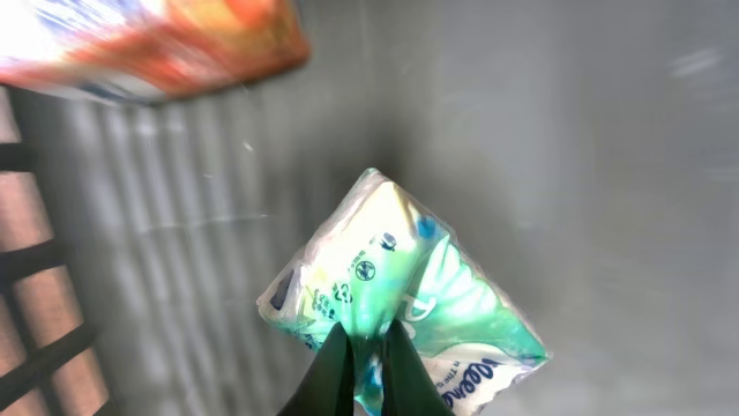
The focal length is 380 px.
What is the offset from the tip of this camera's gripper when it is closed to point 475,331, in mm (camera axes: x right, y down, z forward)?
(31, 1, 11)

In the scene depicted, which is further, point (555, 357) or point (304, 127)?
point (555, 357)

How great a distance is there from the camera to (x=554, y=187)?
14.9 cm

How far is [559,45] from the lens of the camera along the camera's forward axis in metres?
0.14

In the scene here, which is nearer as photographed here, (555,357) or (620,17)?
(620,17)

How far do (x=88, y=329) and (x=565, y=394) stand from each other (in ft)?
0.68

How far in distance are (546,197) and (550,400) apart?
0.313 feet

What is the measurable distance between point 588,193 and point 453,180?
0.181ft

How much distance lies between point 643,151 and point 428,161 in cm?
8.5

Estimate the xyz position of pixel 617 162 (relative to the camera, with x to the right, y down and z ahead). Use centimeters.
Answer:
(9.8, -1.8, 14.7)

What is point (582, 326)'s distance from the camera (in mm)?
162

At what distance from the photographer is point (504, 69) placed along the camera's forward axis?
0.14 m

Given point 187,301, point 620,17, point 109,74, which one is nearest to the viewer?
point 109,74

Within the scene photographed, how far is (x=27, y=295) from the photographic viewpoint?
0.13 m

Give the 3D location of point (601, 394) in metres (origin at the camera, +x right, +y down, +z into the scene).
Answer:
(0.105, 0.085, 0.169)

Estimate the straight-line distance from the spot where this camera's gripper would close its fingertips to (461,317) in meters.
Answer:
0.03

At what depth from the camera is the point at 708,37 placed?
13.7 centimetres

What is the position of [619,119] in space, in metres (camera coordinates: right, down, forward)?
(0.096, -0.034, 0.143)

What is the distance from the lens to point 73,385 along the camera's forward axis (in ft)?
0.47

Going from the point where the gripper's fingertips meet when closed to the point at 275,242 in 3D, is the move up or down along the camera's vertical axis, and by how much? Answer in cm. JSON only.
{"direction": "up", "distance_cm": 2.0}

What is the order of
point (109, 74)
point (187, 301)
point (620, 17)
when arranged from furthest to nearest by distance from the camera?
point (187, 301), point (620, 17), point (109, 74)

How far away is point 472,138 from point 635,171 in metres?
0.07

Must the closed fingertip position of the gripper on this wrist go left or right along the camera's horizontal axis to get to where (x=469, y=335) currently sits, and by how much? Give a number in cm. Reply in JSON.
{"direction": "right", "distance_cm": 2.9}

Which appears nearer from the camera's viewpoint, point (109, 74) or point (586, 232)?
point (109, 74)

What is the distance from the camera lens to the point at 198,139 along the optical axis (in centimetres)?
14.4

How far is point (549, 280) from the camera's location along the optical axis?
157 mm

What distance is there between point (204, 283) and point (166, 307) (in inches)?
0.83
